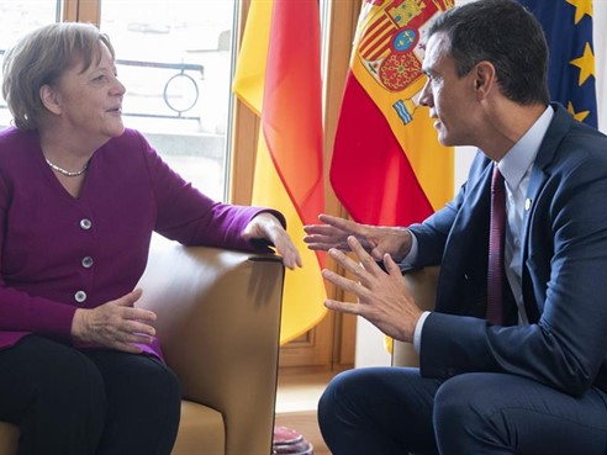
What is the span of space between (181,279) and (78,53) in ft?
1.78

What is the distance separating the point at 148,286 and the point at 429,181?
40.2 inches

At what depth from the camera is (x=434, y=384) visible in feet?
6.73

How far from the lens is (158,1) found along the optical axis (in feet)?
11.4

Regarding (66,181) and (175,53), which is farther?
(175,53)

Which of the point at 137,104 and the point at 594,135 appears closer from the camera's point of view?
the point at 594,135

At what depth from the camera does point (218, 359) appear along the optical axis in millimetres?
2155

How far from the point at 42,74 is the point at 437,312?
0.96 m

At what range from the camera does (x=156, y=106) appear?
3.53m

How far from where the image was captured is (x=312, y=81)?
294 cm

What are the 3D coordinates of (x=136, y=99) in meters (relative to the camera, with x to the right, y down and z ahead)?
(-0.57, -0.44, 3.50)

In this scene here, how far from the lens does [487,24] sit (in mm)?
1898

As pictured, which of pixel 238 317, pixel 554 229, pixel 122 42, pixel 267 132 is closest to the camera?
pixel 554 229

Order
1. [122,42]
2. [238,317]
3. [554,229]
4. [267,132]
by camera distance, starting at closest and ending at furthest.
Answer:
[554,229], [238,317], [267,132], [122,42]

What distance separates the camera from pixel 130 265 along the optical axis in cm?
221

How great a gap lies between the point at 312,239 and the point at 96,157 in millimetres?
510

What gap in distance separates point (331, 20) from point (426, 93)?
1630 millimetres

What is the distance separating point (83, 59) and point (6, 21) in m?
1.22

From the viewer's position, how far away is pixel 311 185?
292 centimetres

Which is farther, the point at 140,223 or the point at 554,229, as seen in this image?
the point at 140,223

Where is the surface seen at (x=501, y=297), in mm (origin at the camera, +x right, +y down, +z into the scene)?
(389, 138, 2005)

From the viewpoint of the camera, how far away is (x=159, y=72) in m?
3.52

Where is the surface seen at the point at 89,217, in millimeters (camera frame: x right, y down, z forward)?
(-451, -21, 2143)
